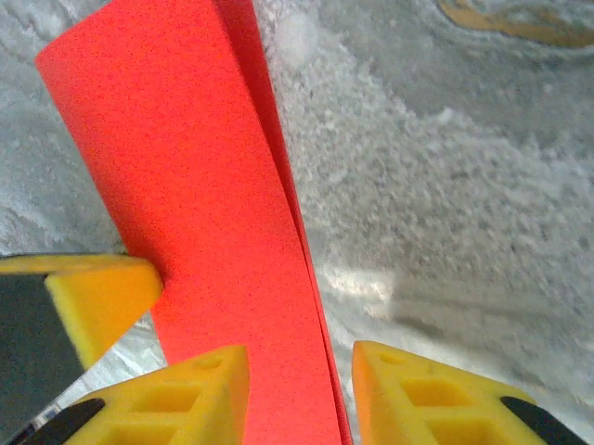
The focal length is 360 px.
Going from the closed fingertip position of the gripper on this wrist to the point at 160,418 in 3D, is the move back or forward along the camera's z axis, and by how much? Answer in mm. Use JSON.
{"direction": "back", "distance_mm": 35}

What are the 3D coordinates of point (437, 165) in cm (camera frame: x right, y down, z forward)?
(3.1, -1.3, 7.9)

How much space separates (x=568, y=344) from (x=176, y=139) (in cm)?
11.9

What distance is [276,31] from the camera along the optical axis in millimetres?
88

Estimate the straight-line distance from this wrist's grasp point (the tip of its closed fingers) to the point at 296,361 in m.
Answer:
0.036

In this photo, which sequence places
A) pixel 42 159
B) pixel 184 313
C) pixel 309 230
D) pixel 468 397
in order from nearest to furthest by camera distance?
1. pixel 468 397
2. pixel 309 230
3. pixel 184 313
4. pixel 42 159

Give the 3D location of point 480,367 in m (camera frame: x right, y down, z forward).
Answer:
(0.046, 0.037, 0.092)

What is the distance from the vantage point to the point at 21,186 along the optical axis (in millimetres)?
203

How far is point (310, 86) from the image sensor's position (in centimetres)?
8.9

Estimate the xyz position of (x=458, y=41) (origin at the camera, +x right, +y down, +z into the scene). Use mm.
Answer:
(31, -35, 69)

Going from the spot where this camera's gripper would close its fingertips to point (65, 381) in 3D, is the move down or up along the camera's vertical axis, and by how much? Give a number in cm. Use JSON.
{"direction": "down", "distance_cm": 1.8}

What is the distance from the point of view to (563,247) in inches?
2.84

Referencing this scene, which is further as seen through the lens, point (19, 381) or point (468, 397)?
point (19, 381)

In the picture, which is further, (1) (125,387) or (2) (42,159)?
(2) (42,159)

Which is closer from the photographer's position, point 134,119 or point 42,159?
point 134,119

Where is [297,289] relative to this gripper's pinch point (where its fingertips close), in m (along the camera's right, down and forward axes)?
(-0.001, -0.014, 0.022)

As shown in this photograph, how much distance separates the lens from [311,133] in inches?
3.68

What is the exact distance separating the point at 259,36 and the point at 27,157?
0.162 metres

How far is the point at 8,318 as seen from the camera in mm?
113

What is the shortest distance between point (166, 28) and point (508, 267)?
4.34 inches

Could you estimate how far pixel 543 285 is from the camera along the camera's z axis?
0.251ft

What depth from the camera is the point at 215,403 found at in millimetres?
63

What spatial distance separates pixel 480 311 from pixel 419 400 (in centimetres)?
2.8

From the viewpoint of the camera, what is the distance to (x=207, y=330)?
14.9 cm

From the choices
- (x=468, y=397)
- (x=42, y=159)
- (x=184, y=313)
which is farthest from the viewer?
(x=42, y=159)

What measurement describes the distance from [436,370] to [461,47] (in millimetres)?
64

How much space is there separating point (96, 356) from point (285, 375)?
6.6 centimetres
